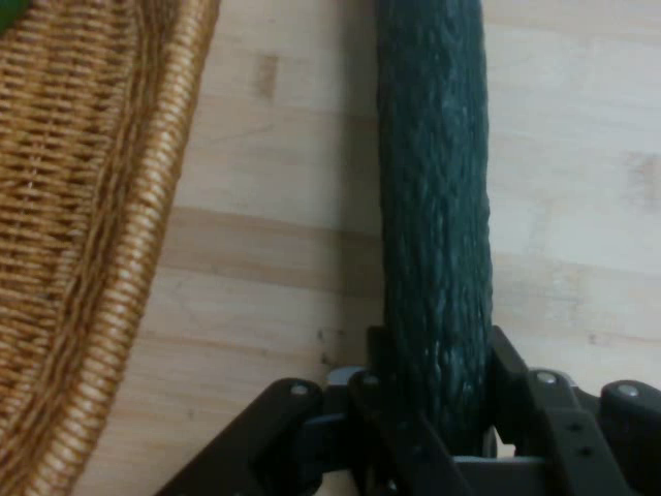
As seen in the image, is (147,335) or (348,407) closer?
(348,407)

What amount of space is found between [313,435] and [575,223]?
0.145 meters

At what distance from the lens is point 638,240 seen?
0.753ft

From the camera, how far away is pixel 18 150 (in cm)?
22.4

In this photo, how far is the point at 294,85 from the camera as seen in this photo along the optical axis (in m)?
0.243

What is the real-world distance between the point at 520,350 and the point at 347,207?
0.079 m

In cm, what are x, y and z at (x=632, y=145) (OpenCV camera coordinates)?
(11.4, -3.9, 23.9)

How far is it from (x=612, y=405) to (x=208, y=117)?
17.1 cm

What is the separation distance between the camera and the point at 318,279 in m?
0.224

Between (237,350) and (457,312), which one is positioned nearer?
(457,312)

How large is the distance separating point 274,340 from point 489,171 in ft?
0.333

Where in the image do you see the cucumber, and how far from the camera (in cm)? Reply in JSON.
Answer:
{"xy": [433, 206], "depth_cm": 15.8}

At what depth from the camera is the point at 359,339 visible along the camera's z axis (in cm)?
21.9

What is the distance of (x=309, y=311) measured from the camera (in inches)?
8.72

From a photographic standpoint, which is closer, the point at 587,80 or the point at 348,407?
the point at 348,407

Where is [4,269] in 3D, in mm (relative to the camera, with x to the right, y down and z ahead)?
(-111, 7, 214)

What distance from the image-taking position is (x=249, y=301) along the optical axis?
0.222 m

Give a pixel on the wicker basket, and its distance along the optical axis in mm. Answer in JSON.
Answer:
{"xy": [72, 227], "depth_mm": 218}

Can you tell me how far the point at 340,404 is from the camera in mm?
138
